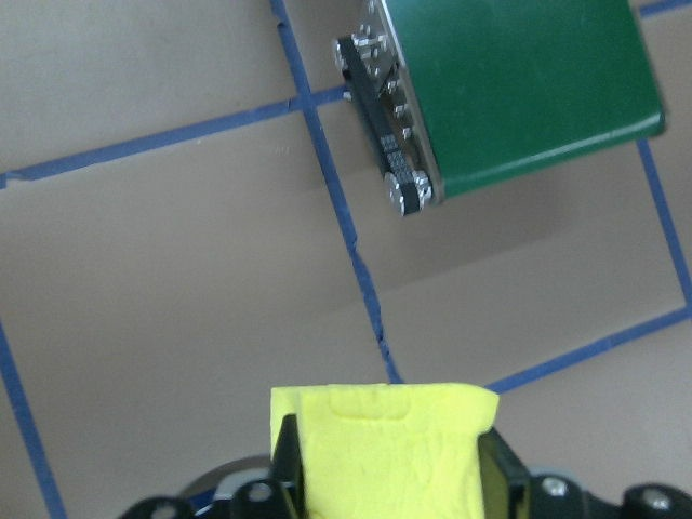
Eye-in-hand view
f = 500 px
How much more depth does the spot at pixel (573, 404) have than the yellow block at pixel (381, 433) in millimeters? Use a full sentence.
Depth-wise, the spot at pixel (573, 404) exceeds the yellow block at pixel (381, 433) by 230 millimeters.

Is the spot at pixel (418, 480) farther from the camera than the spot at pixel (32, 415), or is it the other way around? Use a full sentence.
In this photo, of the spot at pixel (418, 480) and the spot at pixel (32, 415), the more distant one is the spot at pixel (32, 415).

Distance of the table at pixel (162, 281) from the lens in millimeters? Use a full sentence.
From the lens, the table at pixel (162, 281) is about 337 millimeters away.

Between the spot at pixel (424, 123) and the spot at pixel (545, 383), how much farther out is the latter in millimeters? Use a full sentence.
The range offset of the spot at pixel (545, 383) beyond the spot at pixel (424, 123) is 82 millimeters.

